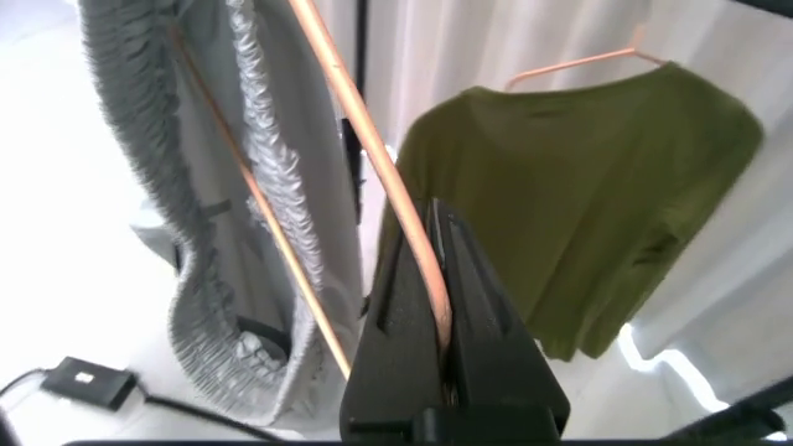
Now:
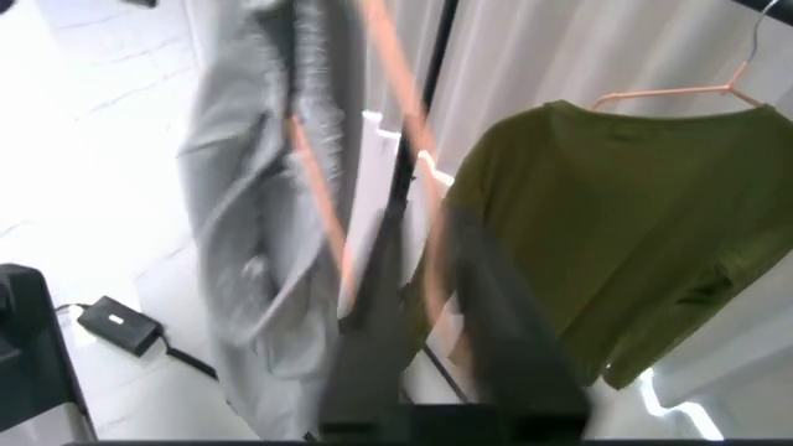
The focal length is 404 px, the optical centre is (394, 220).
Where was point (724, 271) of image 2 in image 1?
[667, 229]
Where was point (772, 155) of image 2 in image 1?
[685, 110]
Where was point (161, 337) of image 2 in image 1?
[137, 386]
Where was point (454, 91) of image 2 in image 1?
[396, 85]
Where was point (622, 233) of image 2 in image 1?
[563, 207]
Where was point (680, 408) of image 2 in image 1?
[661, 357]
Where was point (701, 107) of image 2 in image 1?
[630, 66]
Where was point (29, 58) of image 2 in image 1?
out of view
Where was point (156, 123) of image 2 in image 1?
[98, 165]
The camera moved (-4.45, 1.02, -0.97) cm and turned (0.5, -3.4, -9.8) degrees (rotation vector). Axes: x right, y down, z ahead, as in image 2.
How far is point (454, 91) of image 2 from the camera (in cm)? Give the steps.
In image 1: (396, 85)
Lens distortion: small
With the camera's turn undone = (396, 85) rotated by (-0.5, 3.4, 9.8) degrees = (443, 93)
Shift in x = 443 - 454 = -11 px
Pixels from centre = 443 - 394 = 49 px
Depth = (focal length * move right - pixels from centre * move ahead) / shift = (404 * (-4.45) - 49 * (-0.97)) / (-11) = (-1797.8 - (-47.53)) / (-11) = -1750.27 / (-11) = 159.1 cm
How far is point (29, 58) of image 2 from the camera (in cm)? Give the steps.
In image 1: out of view, so can't triangulate
Depth: about 189.9 cm
